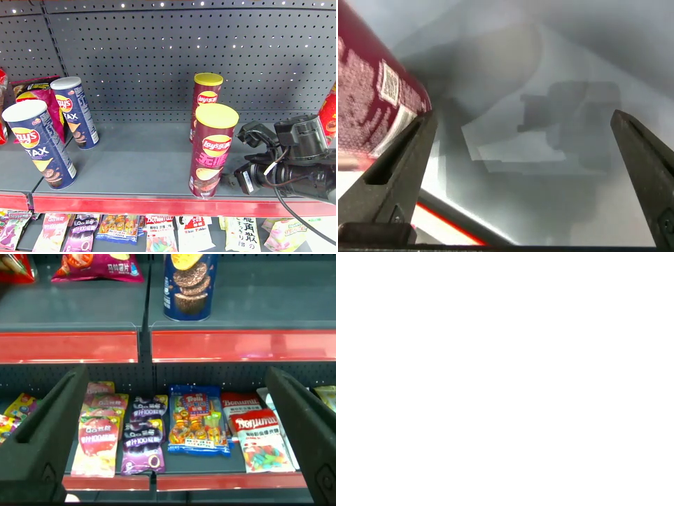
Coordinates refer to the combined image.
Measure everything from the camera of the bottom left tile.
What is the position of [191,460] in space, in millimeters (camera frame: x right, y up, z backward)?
(61, -207, -584)

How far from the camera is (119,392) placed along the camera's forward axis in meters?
0.761

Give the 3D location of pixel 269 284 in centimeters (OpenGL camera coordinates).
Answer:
(17.4, 16.3, -39.5)

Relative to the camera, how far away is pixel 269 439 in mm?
604

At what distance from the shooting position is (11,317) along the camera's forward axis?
303mm

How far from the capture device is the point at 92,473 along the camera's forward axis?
55.1 cm

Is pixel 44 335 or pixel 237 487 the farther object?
pixel 237 487

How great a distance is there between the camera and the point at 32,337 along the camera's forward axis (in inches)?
11.10

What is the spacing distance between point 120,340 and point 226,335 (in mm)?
129

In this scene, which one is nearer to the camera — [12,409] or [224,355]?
[224,355]

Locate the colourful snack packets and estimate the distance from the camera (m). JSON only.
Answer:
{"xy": [148, 436], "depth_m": 0.619}

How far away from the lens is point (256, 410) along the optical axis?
673 mm

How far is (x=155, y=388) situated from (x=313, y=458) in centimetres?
67.2

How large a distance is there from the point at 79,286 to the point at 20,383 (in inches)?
19.09

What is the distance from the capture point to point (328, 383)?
790 mm

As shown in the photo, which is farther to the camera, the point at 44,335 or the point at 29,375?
the point at 29,375

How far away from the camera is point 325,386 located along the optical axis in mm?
784

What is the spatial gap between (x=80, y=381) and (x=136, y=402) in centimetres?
60.0
